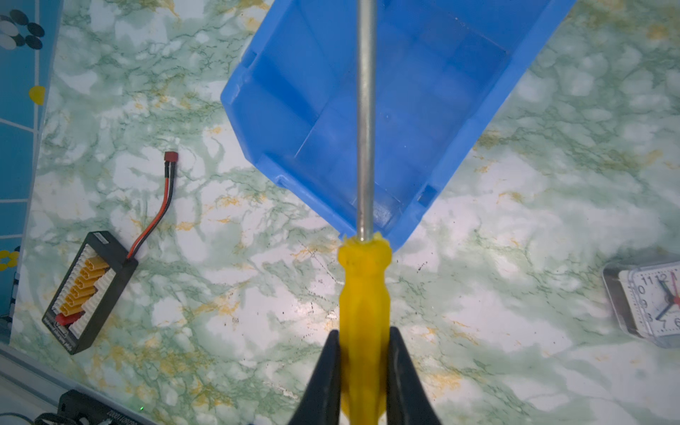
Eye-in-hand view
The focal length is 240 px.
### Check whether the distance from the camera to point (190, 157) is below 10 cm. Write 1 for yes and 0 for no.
0

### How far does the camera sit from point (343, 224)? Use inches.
8.1

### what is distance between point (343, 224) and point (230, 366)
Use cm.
23.8

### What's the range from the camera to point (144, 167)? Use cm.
31.2

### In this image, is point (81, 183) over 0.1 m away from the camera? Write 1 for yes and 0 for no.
1

